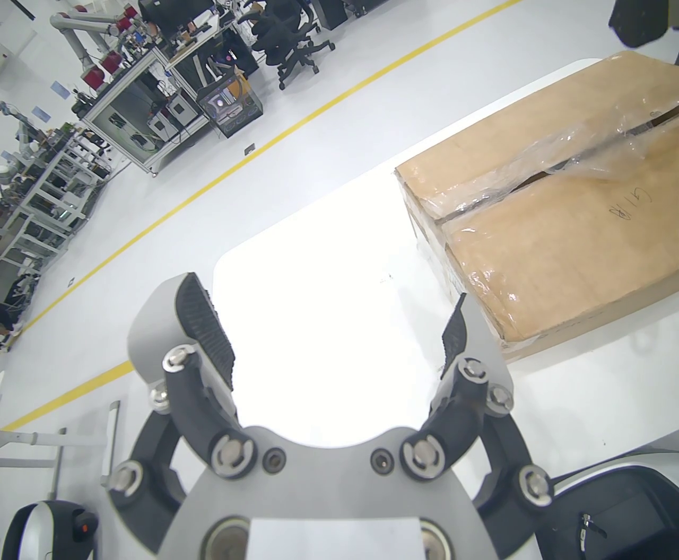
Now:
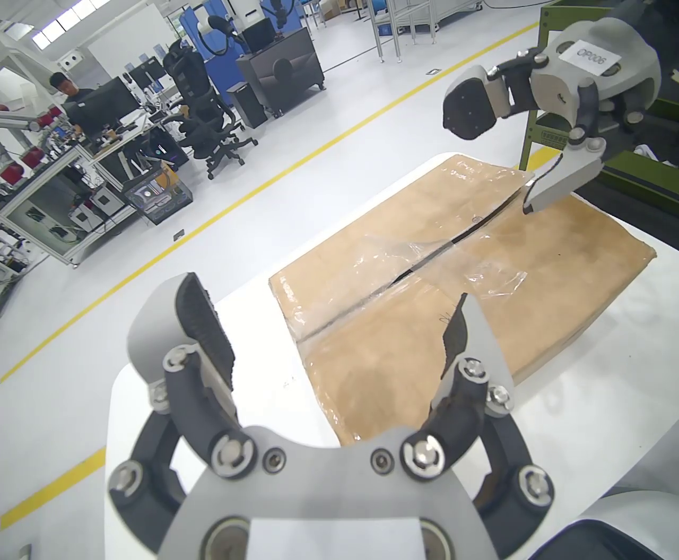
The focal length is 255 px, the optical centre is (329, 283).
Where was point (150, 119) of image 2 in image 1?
[220, 20]
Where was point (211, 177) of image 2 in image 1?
[282, 87]
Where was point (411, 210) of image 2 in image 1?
[576, 98]
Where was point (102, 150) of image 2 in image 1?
[178, 54]
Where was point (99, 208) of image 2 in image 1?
[174, 117]
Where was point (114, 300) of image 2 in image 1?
[192, 209]
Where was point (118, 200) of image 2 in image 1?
[191, 109]
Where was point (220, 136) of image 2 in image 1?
[295, 38]
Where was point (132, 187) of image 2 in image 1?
[206, 95]
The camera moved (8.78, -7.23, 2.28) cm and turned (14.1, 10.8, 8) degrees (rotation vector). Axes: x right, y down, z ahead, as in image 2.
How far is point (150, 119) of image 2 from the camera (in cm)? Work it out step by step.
In image 1: (220, 20)
Lens distortion: too large to triangulate
Depth by eye ≈ 279.1 cm
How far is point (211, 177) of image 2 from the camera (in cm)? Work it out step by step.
In image 1: (282, 87)
Lens distortion: too large to triangulate
Depth by eye ≈ 274.5 cm
